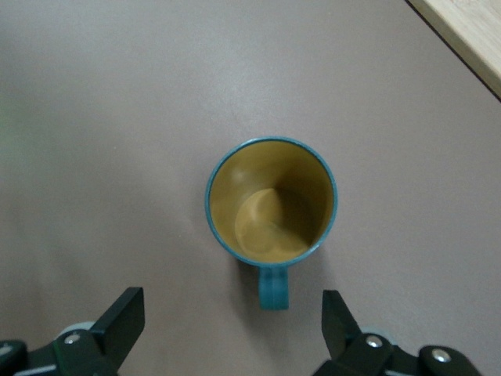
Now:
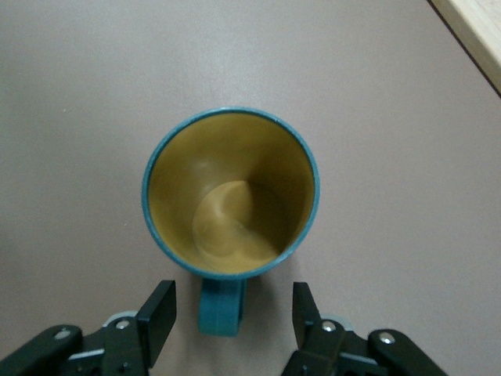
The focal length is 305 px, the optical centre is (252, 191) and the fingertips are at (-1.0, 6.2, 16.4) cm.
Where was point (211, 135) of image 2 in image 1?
[247, 160]
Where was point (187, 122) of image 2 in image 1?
[230, 153]
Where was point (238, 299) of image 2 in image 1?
[286, 281]
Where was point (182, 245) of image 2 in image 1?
[234, 244]
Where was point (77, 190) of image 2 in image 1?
[135, 212]
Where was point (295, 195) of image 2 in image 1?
[317, 197]
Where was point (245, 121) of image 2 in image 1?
[273, 145]
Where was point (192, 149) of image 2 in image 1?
[234, 170]
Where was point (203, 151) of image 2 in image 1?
[241, 170]
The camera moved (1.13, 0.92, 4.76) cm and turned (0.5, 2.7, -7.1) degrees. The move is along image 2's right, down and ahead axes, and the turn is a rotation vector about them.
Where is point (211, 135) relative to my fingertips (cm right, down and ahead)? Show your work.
Match in image 1: (247, 160)
Lens distortion: small
With the camera's turn undone = (247, 160) rotated by (-0.5, -2.7, 7.1) degrees = (236, 161)
Shift in y = 161 − 135 = 26 px
Pixels from centre = 161 − 191 = -30 px
Depth = (focal length × move down − pixels from centre × move ahead) / shift = (305 × 0.92 − (-30) × 4.76) / 26 = (280.6 − (-142.8)) / 26 = 423.4 / 26 = 16.3 cm
Right of the camera = (x − centre x) × depth / focal length = (211 − 252) × 16.3 / 305 = -2.2 cm
Down from the camera = (y − centre y) × depth / focal length = (135 − 191) × 16.3 / 305 = -3.0 cm
Offset = (right, down, depth) − fingertips = (-2.2, -3.0, 16.3) − (-1.0, 6.2, 16.4) = (-1.2, -9.2, -0.1) cm
Would closing now pinch that exact spot? no
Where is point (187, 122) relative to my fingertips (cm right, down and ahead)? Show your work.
Match in image 1: (230, 153)
Lens distortion: small
With the camera's turn undone = (230, 153) rotated by (-0.5, -2.7, 7.1) degrees = (220, 152)
Shift in x = 220 − 187 = 33 px
Pixels from centre = 220 − 252 = -32 px
Depth = (focal length × move right − pixels from centre × move ahead) / shift = (305 × 1.13 − (-32) × 4.76) / 33 = (344.65 − (-152.32)) / 33 = 496.97 / 33 = 15.1 cm
Right of the camera = (x − centre x) × depth / focal length = (187 − 252) × 15.1 / 305 = -3.2 cm
Down from the camera = (y − centre y) × depth / focal length = (122 − 191) × 15.1 / 305 = -3.4 cm
Offset = (right, down, depth) − fingertips = (-3.2, -3.4, 15.1) − (-1.0, 6.2, 16.4) = (-2.2, -9.6, -1.3) cm
Would closing now pinch that exact spot? no
